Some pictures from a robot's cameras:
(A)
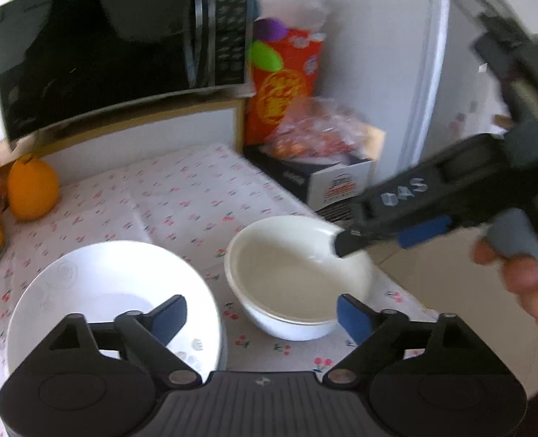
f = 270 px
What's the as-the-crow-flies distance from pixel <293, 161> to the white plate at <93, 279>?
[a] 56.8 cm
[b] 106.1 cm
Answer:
[a]
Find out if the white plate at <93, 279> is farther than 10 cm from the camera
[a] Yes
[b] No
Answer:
[a]
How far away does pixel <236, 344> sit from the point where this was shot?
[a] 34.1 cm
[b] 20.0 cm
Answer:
[b]
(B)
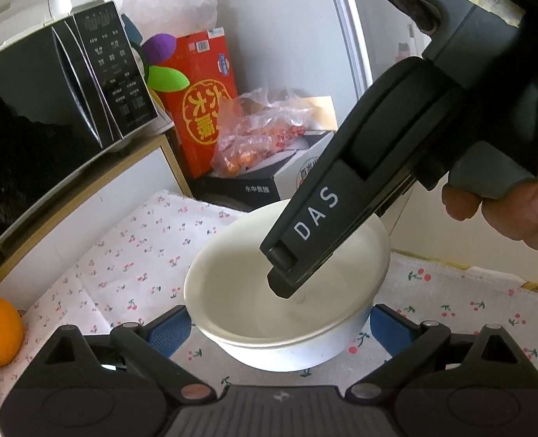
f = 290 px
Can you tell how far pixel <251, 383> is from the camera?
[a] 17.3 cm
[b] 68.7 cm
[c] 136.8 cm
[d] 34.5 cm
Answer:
[a]
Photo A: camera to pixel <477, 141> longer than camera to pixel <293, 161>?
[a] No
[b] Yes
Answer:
[a]
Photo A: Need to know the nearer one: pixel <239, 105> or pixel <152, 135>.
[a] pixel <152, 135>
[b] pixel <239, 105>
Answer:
[a]
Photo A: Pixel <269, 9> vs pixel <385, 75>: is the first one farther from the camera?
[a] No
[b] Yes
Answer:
[a]
